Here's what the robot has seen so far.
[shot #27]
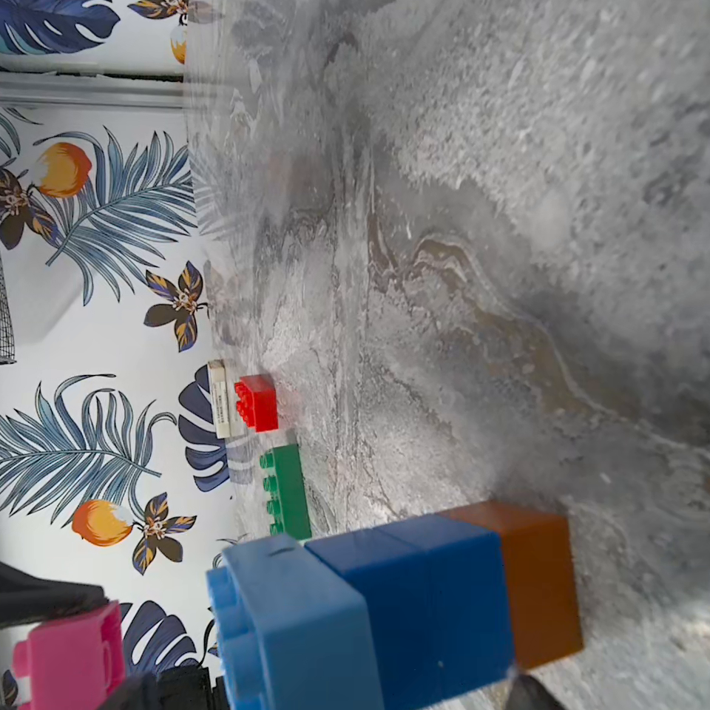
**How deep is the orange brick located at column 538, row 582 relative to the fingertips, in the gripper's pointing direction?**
Approximately 3 cm.

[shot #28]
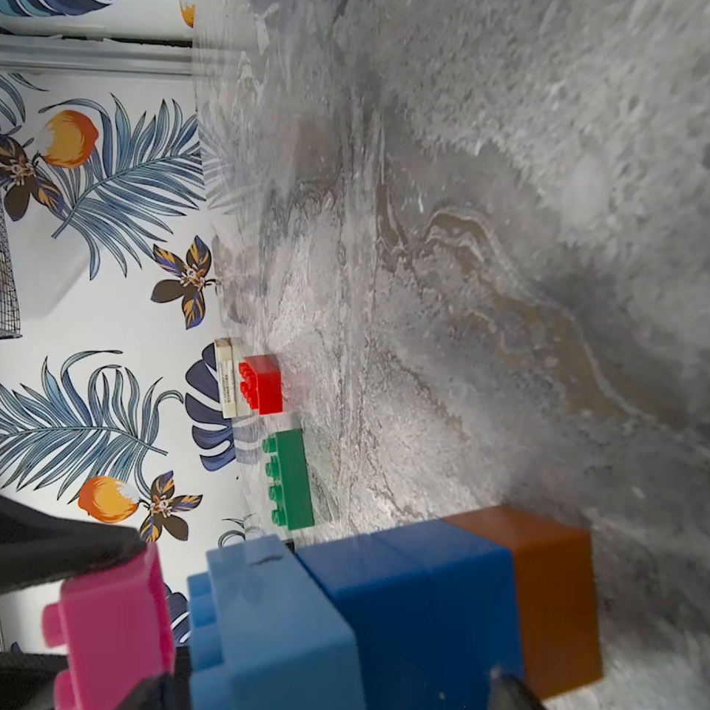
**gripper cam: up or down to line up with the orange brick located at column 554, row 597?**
Up.

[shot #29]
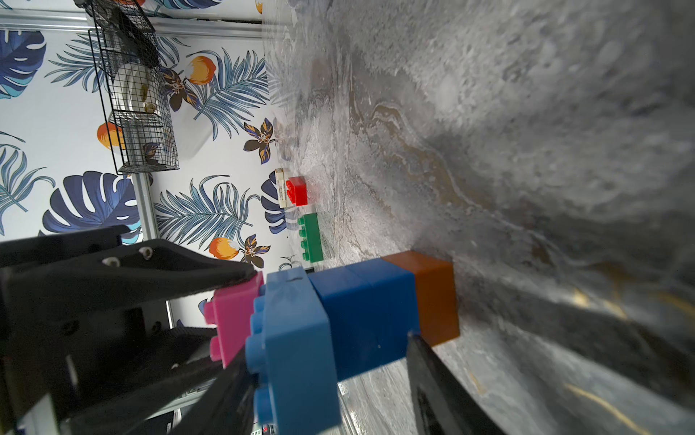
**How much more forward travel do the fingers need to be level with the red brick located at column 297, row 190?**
Approximately 29 cm.

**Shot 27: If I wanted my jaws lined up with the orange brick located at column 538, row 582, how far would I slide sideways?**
5 cm right.

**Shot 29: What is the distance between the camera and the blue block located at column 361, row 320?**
Approximately 9 cm.

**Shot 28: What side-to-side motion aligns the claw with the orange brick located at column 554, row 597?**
5 cm right.

